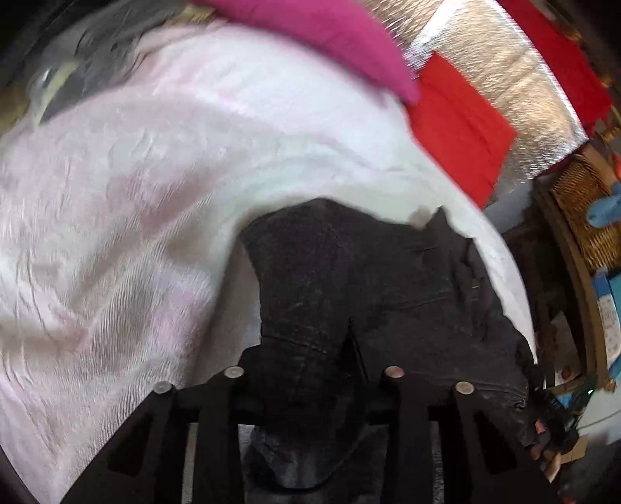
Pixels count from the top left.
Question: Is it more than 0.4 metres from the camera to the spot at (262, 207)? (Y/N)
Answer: N

